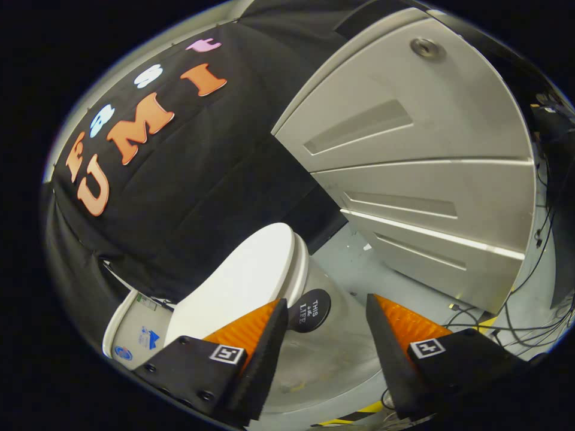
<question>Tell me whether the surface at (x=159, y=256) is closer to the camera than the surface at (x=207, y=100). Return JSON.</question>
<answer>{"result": false}</answer>
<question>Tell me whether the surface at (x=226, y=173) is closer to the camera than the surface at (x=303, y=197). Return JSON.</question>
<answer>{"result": true}</answer>
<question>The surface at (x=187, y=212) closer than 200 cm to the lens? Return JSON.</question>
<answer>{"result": true}</answer>
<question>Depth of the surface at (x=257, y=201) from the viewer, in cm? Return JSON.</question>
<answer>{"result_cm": 97}</answer>
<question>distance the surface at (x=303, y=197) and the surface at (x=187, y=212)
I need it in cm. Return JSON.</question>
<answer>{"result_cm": 61}</answer>
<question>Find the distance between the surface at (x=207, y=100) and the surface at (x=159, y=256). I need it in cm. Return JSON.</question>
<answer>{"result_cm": 95}</answer>
